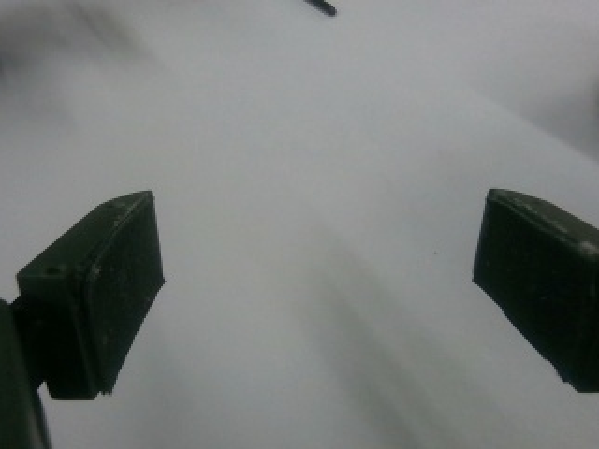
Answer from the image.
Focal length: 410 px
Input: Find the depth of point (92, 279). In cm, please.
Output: The camera is 6.8 cm from point (92, 279).
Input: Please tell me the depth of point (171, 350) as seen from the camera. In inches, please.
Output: 6.8 in from the camera.
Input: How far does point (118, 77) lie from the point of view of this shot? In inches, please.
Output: About 11.6 in from the camera.
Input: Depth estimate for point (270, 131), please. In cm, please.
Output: I'd estimate 23.8 cm.
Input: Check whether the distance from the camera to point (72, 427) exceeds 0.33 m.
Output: no
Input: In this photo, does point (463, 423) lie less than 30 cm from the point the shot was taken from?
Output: yes
